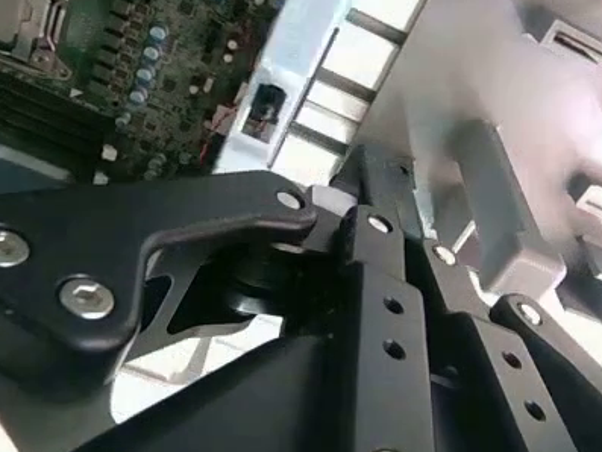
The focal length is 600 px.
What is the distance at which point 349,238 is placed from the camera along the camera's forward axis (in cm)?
11.6

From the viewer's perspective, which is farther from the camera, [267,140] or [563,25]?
[563,25]

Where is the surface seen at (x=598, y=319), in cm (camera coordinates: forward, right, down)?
(39.0, 19.8, 6.2)

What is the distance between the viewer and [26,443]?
0.069m

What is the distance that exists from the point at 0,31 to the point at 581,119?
0.338 meters

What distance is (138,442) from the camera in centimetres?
6.4

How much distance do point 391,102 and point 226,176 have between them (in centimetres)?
26.2

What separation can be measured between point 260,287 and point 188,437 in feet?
0.159

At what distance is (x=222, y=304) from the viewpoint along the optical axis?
0.370ft

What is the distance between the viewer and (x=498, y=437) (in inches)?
3.18

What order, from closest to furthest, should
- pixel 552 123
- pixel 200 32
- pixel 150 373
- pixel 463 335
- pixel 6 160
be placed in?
pixel 463 335
pixel 150 373
pixel 200 32
pixel 552 123
pixel 6 160

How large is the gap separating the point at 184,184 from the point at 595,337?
1.436 ft

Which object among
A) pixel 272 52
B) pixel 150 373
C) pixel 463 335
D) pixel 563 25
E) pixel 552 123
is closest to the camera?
pixel 463 335

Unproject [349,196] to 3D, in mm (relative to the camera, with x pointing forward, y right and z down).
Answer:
(144, 12, -7)

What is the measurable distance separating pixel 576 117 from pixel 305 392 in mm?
328

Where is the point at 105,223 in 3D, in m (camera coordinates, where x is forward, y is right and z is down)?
(0.089, -0.029, 0.000)

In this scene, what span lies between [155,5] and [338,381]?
297 mm

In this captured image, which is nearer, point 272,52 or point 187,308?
point 187,308

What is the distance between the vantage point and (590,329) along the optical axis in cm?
45.1

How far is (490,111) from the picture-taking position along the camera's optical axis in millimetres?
355

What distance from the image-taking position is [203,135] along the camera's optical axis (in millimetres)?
368

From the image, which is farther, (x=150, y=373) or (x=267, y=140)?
(x=150, y=373)

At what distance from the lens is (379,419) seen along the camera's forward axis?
0.236 ft
